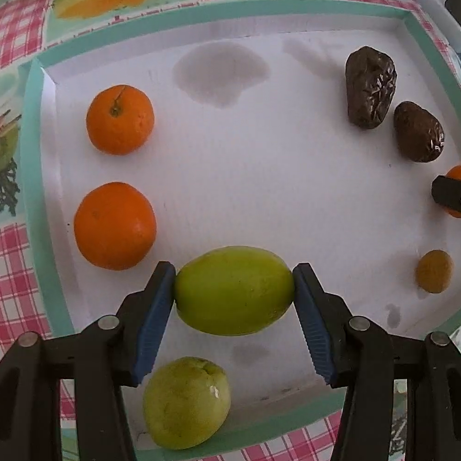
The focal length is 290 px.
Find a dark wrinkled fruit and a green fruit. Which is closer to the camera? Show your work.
Dark wrinkled fruit: pixel (370, 71), depth ≈ 14.6 cm
Green fruit: pixel (234, 290), depth ≈ 9.9 cm
Compare the depths: 9.9 < 14.6
Closer to the camera: green fruit
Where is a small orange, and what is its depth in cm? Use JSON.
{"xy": [113, 219], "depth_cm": 10.9}
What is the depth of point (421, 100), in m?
0.182
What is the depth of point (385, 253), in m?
0.149
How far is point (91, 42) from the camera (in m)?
0.139
